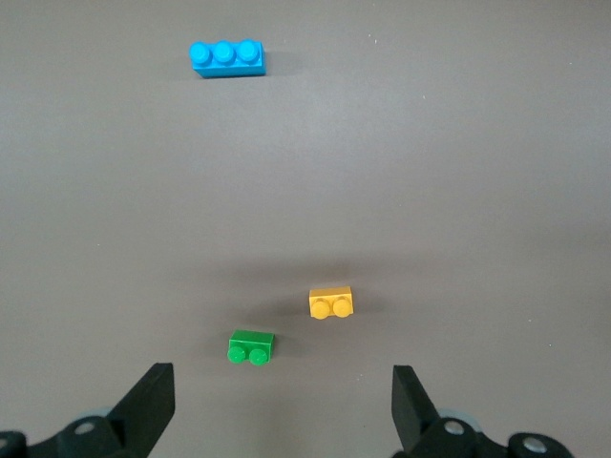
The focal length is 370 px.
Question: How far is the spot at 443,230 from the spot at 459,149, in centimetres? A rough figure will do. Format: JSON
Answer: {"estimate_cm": 12}

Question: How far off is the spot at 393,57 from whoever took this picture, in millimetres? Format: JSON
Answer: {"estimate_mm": 505}

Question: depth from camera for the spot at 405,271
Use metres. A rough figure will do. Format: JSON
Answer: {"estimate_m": 0.56}

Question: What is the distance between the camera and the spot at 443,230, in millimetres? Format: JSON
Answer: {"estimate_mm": 549}

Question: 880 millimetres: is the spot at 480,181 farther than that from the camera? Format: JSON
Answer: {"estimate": false}

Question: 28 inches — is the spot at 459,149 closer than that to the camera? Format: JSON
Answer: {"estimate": true}

